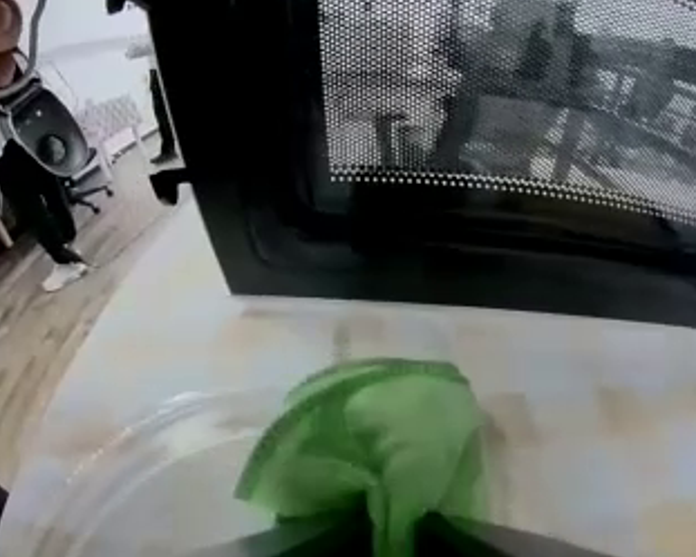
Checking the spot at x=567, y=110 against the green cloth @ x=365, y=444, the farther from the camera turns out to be the spot at x=567, y=110.
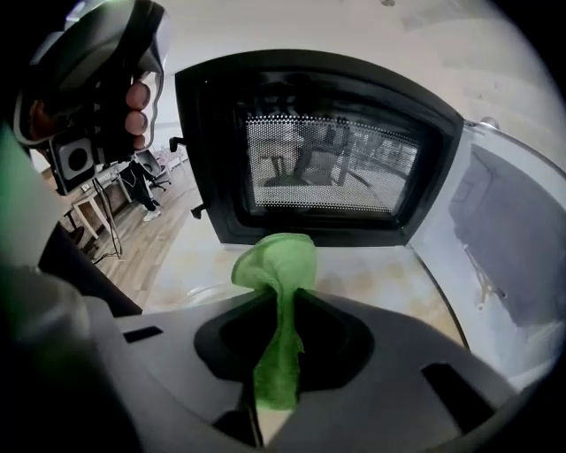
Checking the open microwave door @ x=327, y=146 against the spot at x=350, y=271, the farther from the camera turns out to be the spot at x=350, y=271.
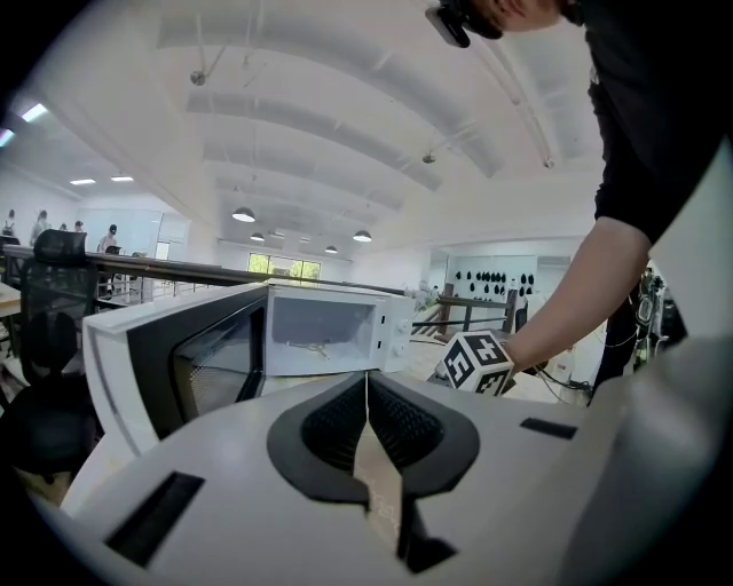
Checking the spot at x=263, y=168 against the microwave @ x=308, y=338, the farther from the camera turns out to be the spot at x=263, y=168.
